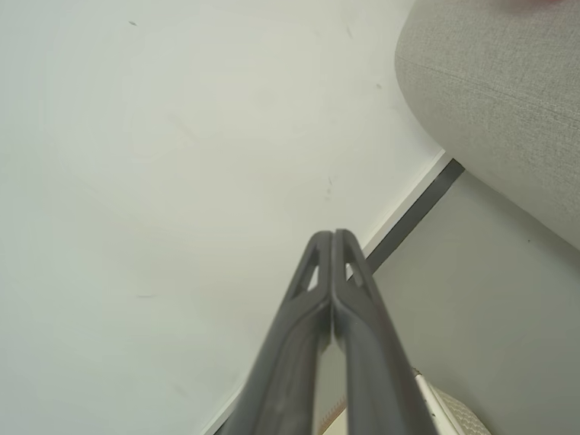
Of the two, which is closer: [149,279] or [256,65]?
[256,65]

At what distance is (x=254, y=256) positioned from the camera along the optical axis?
2.327 ft

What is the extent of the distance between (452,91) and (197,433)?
35.85 inches

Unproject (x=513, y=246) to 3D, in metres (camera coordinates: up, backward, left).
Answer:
(-0.044, -0.528, -0.341)

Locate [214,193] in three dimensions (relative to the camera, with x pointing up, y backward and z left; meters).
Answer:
(0.039, -0.650, 0.123)

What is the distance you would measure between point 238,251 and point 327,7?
1.384 ft

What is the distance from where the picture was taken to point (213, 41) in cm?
55.7

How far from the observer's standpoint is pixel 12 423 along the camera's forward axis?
2.636 feet

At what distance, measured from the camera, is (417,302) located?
63.4 cm

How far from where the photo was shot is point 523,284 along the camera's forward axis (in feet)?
1.597

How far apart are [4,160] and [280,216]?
40.9 cm

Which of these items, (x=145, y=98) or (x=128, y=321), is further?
(x=128, y=321)

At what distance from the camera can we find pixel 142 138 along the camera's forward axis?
60.3cm

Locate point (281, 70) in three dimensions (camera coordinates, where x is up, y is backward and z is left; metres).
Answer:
(0.221, -0.580, 0.011)

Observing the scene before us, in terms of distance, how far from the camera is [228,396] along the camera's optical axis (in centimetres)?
84.5

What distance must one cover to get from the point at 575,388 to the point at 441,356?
0.634 feet

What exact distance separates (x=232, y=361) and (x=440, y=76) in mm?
691

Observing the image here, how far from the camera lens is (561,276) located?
44.9 centimetres

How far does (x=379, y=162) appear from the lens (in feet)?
2.165

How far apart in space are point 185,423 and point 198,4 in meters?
0.833

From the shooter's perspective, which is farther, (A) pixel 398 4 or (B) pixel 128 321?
(B) pixel 128 321
